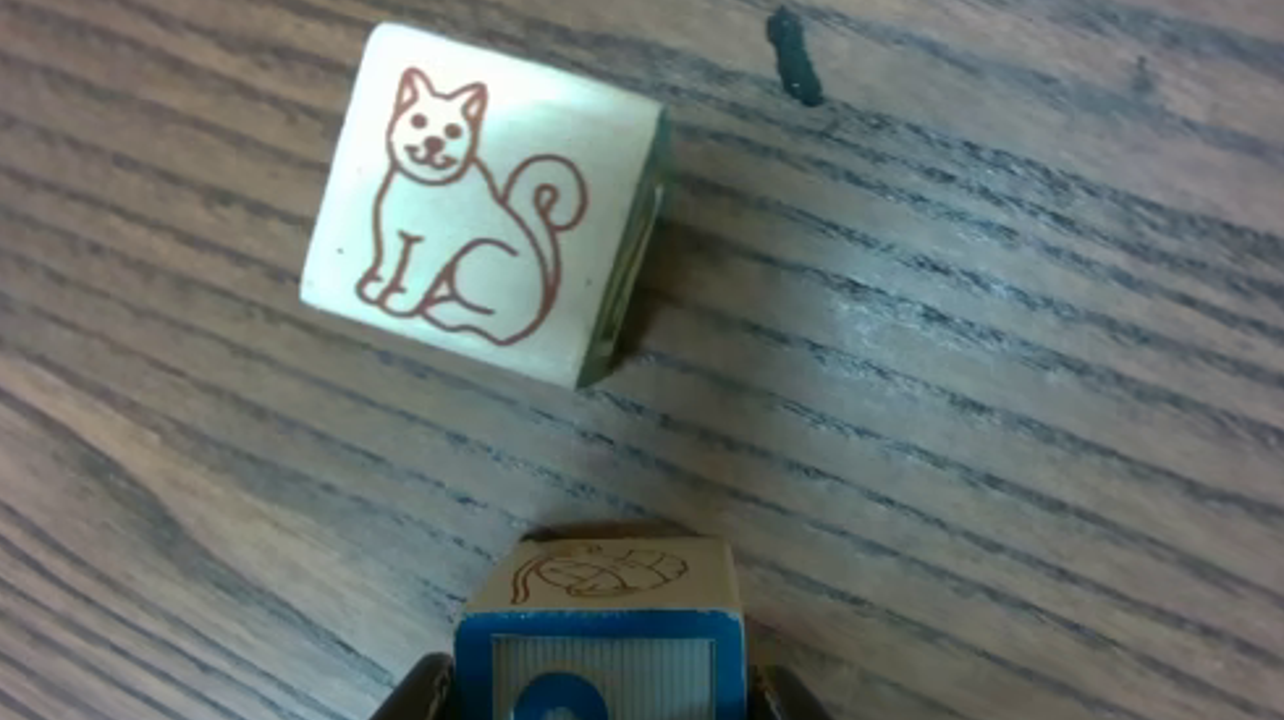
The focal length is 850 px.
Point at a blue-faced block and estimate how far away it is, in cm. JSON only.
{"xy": [598, 637], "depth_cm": 8.5}
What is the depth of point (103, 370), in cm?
12.2
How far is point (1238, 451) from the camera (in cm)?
10.6
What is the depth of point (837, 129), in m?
0.108
